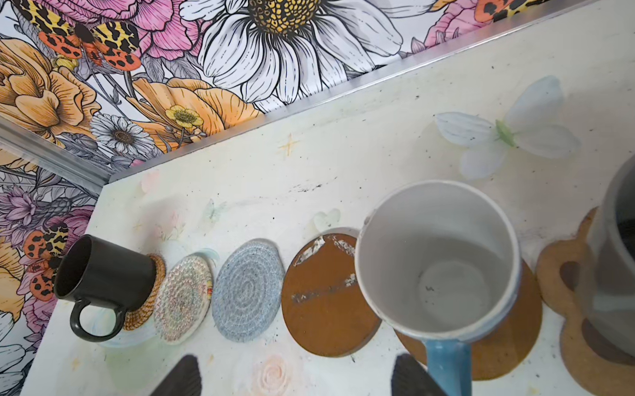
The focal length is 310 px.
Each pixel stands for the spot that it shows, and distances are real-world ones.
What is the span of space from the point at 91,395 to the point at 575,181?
61.3 cm

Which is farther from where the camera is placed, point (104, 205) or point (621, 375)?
point (104, 205)

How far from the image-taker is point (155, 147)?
2.066 ft

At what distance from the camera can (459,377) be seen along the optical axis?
0.161 meters

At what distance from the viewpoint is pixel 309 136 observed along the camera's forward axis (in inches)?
16.62

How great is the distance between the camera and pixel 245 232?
40.5 cm

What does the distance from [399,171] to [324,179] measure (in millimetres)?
90

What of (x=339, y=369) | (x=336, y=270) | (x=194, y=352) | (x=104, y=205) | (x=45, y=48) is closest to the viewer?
(x=339, y=369)

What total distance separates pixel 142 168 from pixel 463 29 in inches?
25.57

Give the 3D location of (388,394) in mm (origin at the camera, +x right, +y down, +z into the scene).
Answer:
(55, 148, 255)

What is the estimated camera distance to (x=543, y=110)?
29.1 centimetres

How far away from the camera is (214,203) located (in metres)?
0.462

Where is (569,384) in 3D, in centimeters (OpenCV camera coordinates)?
(16.0, 11.2, 21.2)

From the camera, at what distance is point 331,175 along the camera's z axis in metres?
0.376

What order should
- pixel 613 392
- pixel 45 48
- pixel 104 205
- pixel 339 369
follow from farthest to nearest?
pixel 104 205 > pixel 45 48 > pixel 339 369 > pixel 613 392

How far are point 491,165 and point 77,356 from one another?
0.632m

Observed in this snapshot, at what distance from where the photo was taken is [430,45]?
408 millimetres

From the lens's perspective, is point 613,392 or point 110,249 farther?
point 110,249

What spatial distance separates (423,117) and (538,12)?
15.1cm

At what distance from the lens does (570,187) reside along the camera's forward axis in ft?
0.844

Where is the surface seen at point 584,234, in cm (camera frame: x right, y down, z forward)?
(18.9, 2.4, 23.7)

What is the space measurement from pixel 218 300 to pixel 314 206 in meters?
0.158

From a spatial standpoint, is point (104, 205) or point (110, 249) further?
point (104, 205)
